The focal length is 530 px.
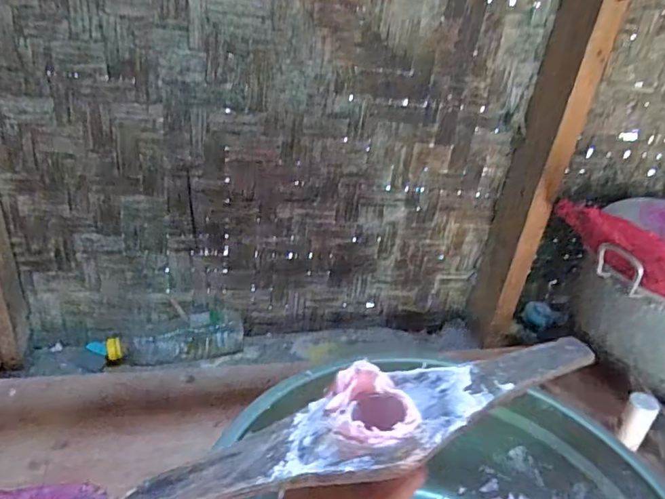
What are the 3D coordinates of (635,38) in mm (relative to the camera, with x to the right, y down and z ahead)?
(473, -330, 822)

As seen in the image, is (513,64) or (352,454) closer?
(352,454)

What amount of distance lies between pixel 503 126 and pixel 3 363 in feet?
2.96

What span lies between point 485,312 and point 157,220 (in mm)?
618

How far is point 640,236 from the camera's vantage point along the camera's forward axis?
64.4 centimetres

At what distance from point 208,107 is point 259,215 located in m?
0.20

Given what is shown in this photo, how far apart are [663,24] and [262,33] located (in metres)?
0.62

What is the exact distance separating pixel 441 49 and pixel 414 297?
18.43 inches

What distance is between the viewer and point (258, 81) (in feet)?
2.55

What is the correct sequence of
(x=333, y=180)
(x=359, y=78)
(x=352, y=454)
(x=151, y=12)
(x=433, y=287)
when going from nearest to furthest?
(x=352, y=454)
(x=151, y=12)
(x=359, y=78)
(x=333, y=180)
(x=433, y=287)

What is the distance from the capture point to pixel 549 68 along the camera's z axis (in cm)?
80.7

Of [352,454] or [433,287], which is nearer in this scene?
[352,454]

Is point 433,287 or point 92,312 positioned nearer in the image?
point 92,312

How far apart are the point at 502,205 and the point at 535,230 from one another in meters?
0.09

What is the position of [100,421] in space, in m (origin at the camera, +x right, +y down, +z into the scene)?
(-0.300, 0.223, 0.682)

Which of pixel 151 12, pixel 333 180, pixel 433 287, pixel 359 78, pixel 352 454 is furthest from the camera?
pixel 433 287

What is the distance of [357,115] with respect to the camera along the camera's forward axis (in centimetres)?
82.9

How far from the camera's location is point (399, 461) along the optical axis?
0.28 m

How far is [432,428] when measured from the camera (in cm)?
29.8

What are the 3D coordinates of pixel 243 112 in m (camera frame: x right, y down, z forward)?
(-0.135, -0.208, 0.796)

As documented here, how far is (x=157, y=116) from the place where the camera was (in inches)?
30.56

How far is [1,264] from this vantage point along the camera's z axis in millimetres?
784

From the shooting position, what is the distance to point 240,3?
2.344ft
